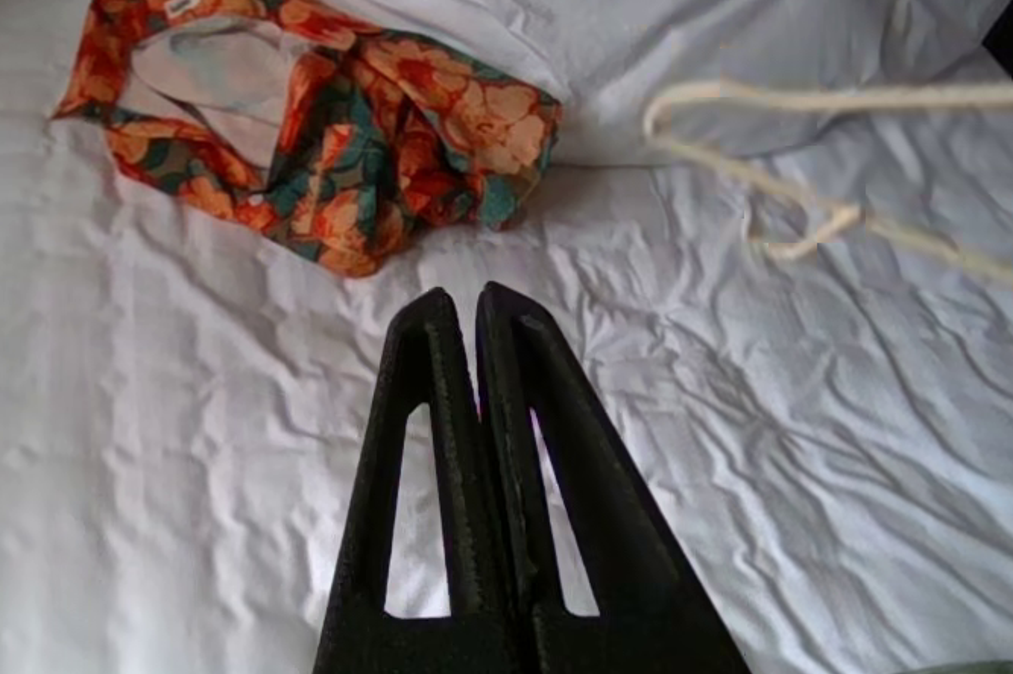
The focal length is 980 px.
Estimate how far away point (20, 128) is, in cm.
90.6
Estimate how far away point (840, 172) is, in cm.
92.6
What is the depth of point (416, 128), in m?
0.804
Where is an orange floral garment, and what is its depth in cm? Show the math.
Location: (416, 134)
Edge pixels: (253, 229), (350, 18)
Size in the image = sqrt((350 - 253)^2 + (229 - 18)^2) = 232 px
Physical size ≈ 20.0 cm
Distance = focal length * physical size / size in the image = 980 * 20.0 / 232 = 84.5 cm
